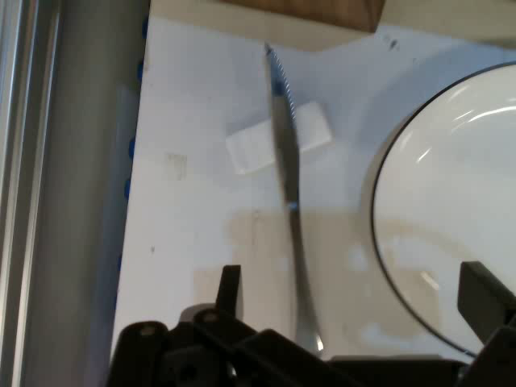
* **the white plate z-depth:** 316mm.
